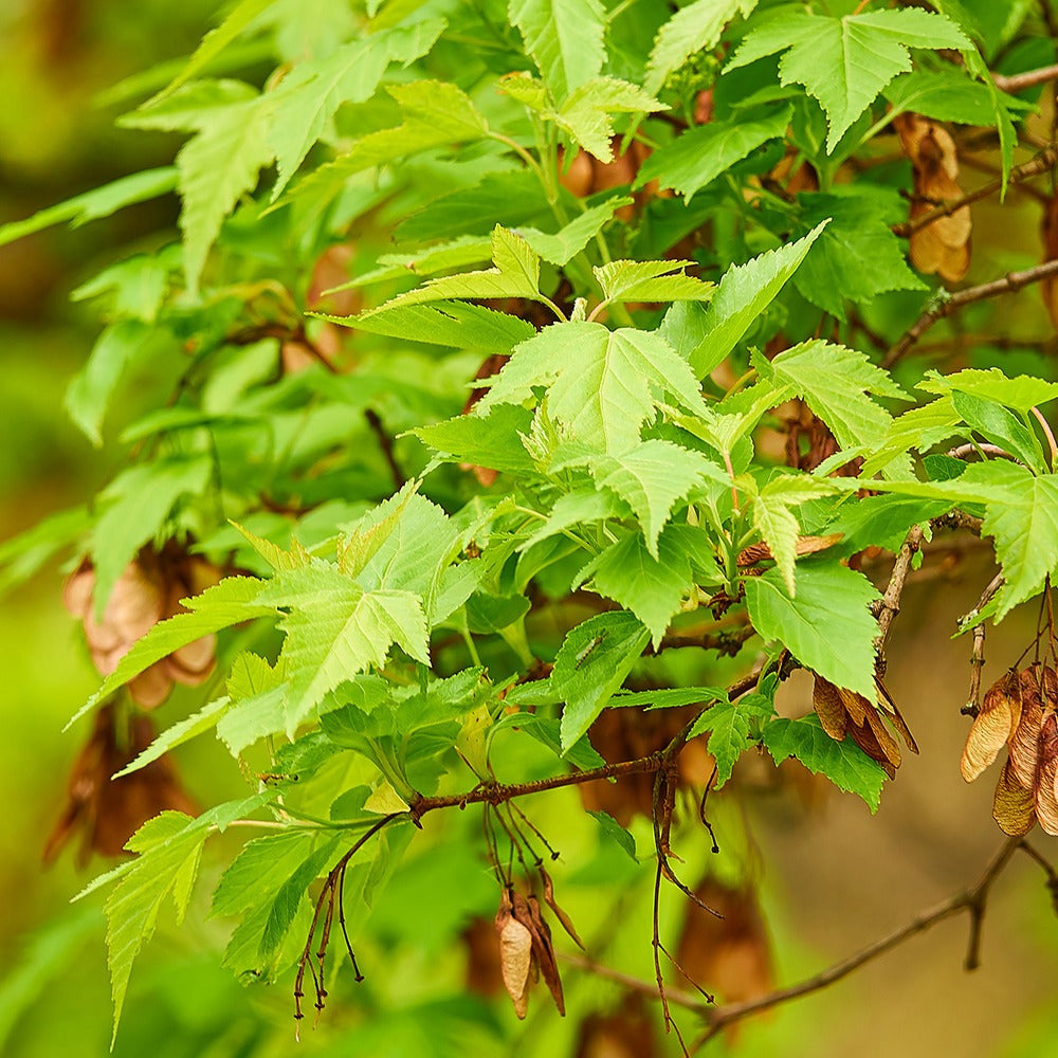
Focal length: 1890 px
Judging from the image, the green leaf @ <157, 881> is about 6 centimetres long.
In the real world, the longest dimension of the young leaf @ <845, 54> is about 6 centimetres.
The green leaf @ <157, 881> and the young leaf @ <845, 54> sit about 26 centimetres from each other.
